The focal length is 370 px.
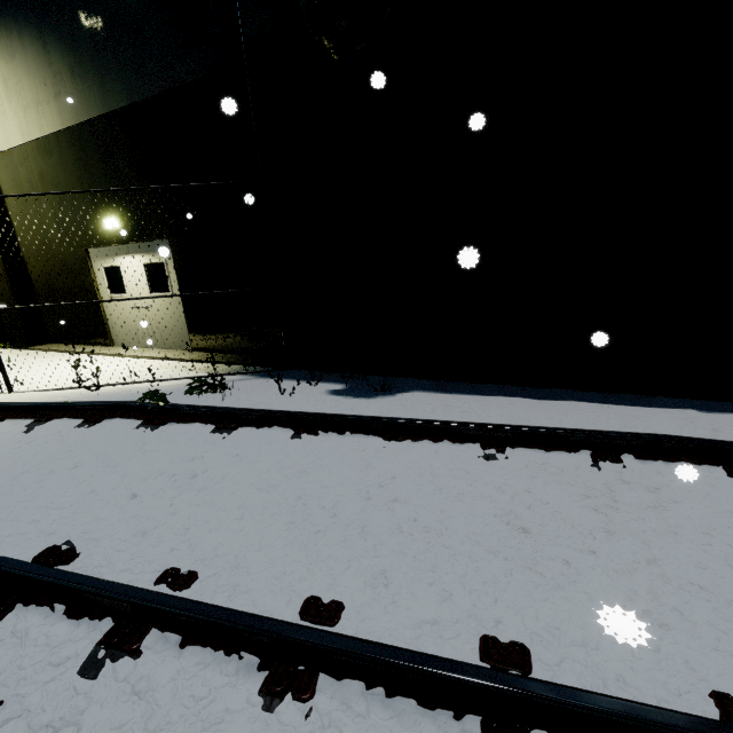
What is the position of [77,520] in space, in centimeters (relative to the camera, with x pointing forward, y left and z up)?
(257, 203, -108)

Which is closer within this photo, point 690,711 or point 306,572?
point 690,711

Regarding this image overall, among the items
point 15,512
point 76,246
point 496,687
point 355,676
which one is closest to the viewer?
point 496,687

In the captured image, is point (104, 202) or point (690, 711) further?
point (104, 202)

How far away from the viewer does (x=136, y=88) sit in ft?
23.0

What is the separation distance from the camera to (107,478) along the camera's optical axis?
3105 millimetres

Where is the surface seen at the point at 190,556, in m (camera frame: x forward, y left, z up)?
(2.18, 1.04, -1.13)

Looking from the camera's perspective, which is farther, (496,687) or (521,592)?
(521,592)

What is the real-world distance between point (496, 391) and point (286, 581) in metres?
3.87

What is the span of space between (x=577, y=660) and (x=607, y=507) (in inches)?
45.8

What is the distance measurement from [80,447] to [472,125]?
4.46 meters

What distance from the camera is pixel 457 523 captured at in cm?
232

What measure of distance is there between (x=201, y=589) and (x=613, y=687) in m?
1.90

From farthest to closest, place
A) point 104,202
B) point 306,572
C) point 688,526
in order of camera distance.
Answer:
point 104,202, point 688,526, point 306,572

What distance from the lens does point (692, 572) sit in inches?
74.8

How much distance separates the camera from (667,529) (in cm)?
218

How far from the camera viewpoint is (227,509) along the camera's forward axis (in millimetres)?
2566

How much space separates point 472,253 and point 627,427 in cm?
249

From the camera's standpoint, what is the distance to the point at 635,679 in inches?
55.9

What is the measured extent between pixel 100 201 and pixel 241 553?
31.0 ft

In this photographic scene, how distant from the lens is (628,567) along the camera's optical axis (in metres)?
1.96

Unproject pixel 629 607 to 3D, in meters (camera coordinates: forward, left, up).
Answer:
(1.73, -1.24, -1.14)

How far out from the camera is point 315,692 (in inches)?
56.7
